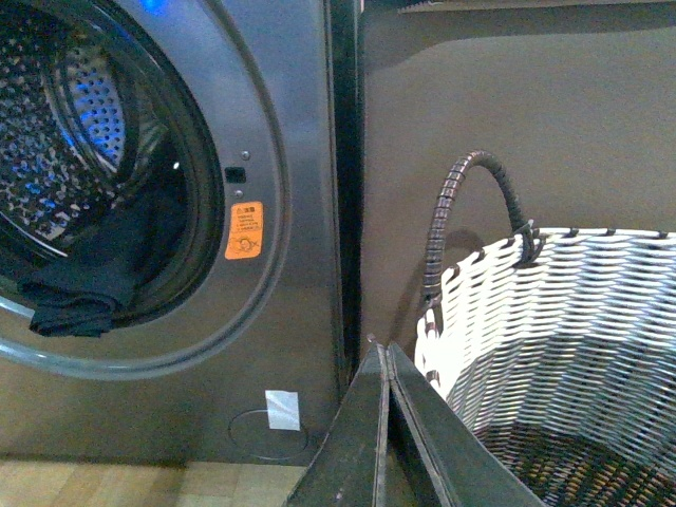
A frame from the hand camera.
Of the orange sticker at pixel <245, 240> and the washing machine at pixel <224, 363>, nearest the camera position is the orange sticker.
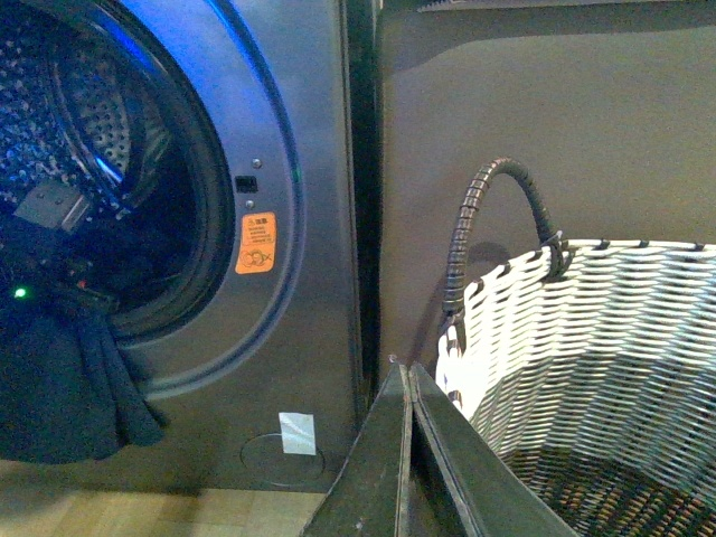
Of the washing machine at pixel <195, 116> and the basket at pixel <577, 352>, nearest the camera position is the washing machine.
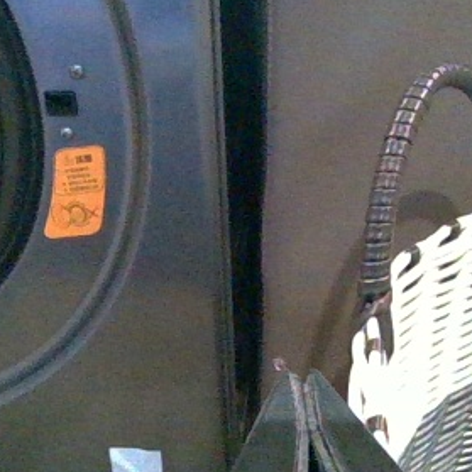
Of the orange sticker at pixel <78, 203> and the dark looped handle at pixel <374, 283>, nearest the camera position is the dark looped handle.
